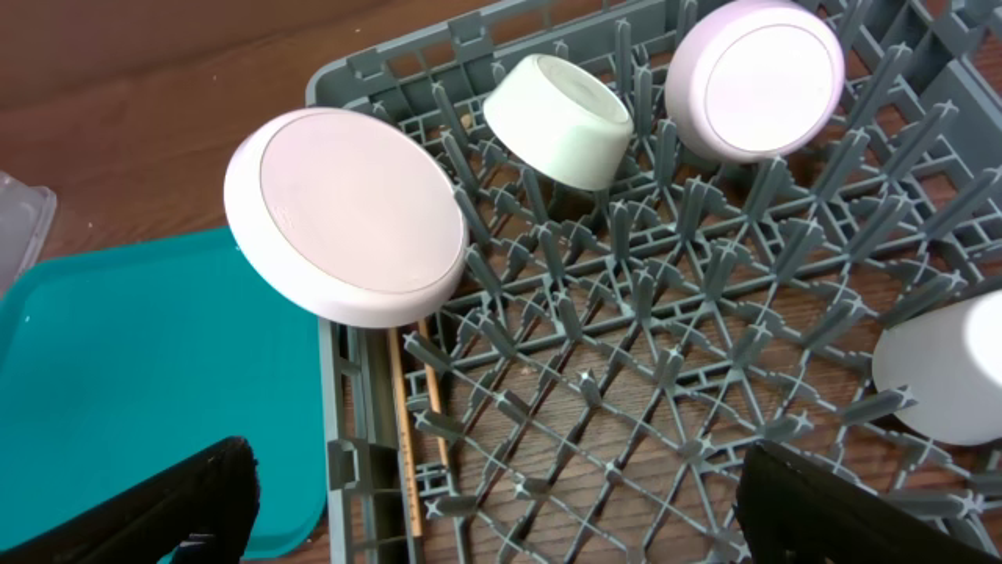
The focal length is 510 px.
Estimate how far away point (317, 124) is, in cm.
37.2
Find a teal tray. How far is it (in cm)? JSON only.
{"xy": [162, 353], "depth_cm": 50.0}
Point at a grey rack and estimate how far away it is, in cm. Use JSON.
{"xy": [620, 318], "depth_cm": 39.1}
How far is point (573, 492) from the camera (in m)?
0.365
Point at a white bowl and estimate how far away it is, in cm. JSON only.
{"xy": [342, 210], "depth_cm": 35.1}
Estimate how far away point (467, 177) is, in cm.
44.9
